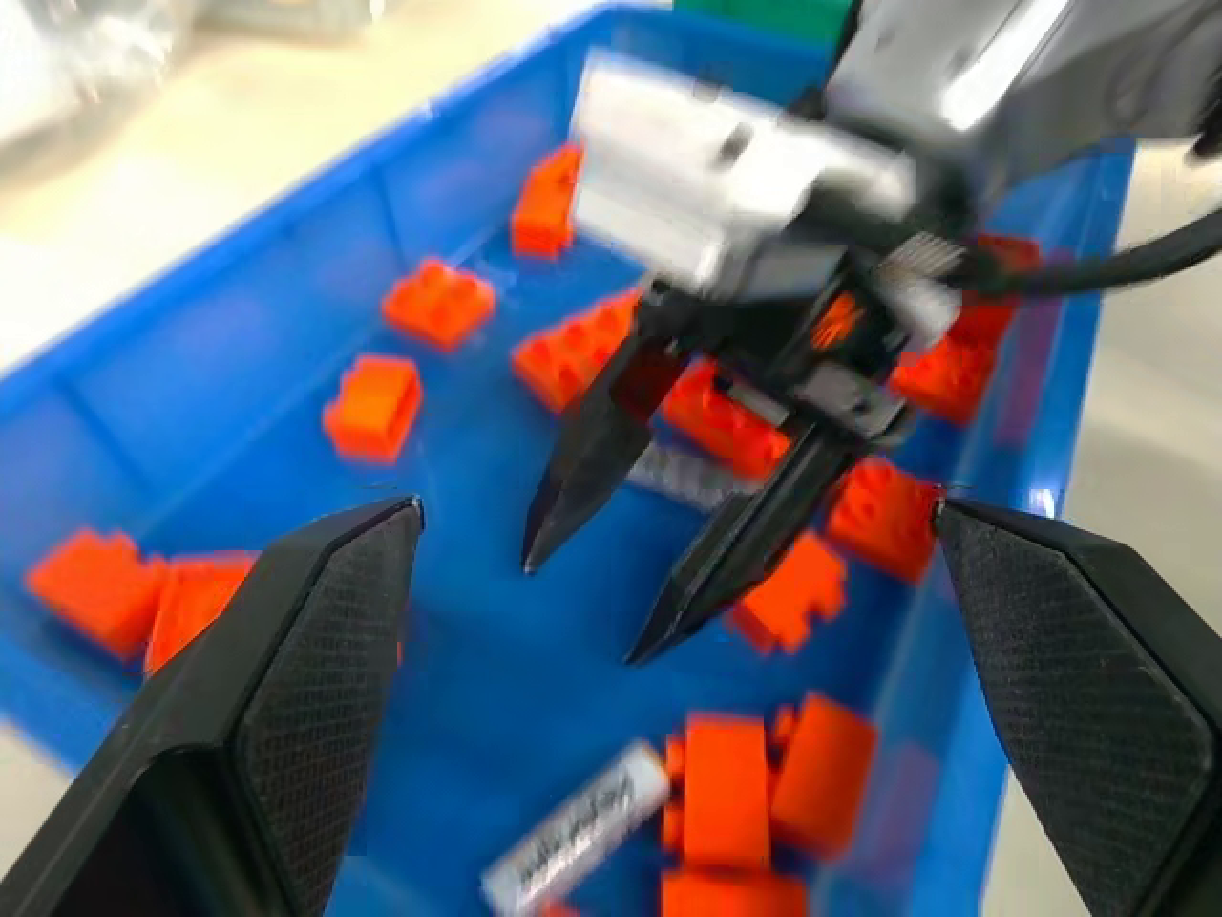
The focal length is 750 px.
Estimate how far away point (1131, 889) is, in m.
0.062
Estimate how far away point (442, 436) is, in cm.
24.0
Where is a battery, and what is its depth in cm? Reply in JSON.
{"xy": [592, 822], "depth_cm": 16.1}
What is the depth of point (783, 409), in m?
0.173
